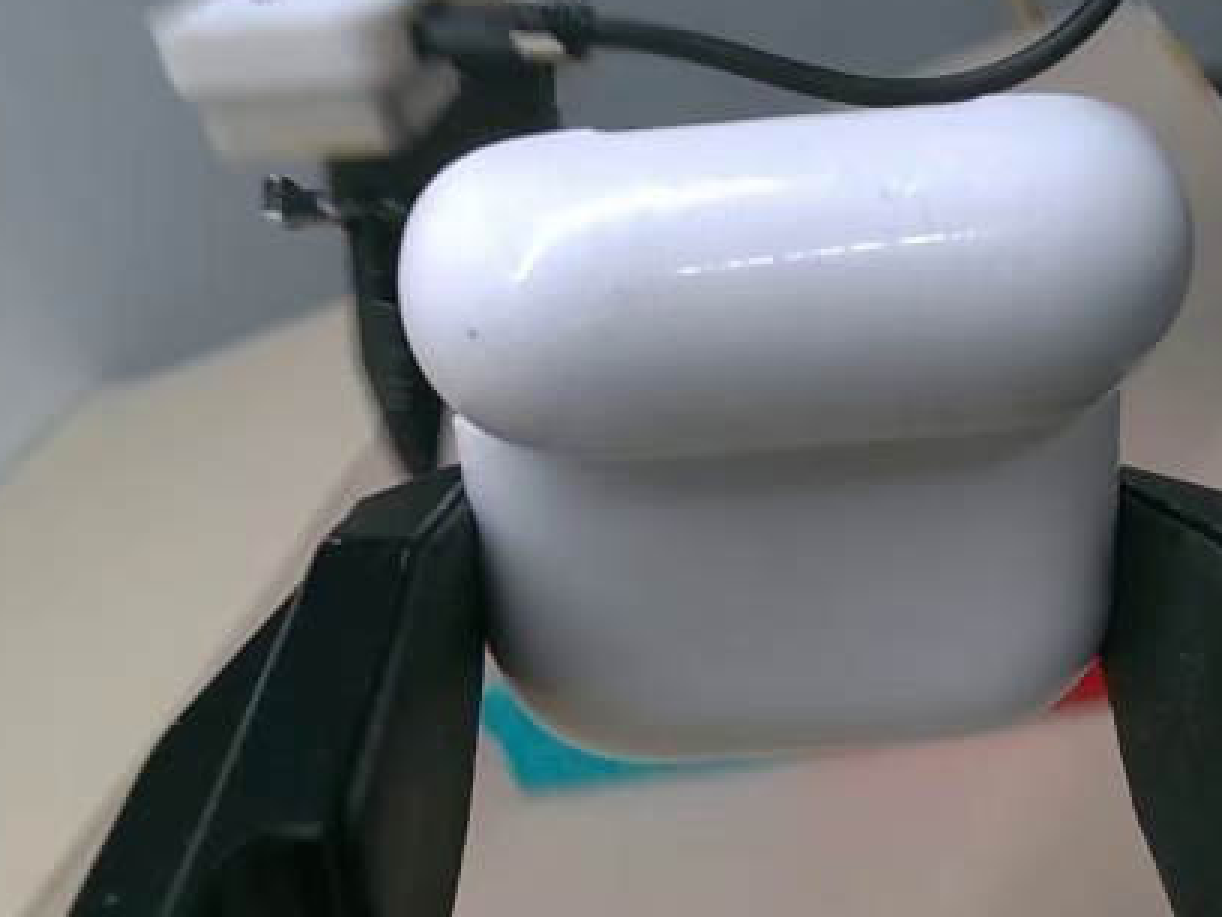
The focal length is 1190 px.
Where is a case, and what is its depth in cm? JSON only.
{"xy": [798, 424], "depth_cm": 7.5}
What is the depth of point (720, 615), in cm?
8.7
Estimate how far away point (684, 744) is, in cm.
9.3
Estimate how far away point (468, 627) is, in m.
0.09
